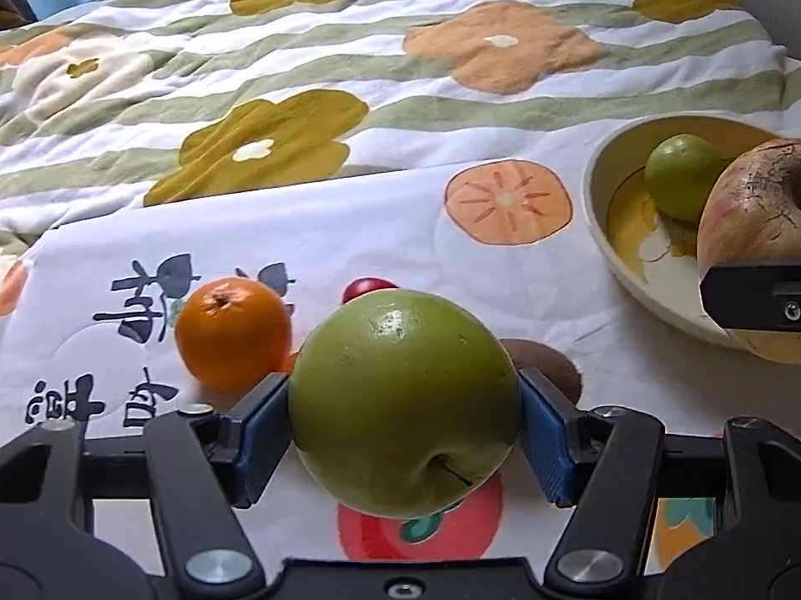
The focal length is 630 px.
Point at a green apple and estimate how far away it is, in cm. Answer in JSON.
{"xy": [404, 390], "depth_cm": 12.1}
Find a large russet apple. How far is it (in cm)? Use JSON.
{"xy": [787, 200], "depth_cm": 15.9}
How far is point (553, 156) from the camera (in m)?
0.44
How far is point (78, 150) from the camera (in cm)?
83.4
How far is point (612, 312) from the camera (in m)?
0.34
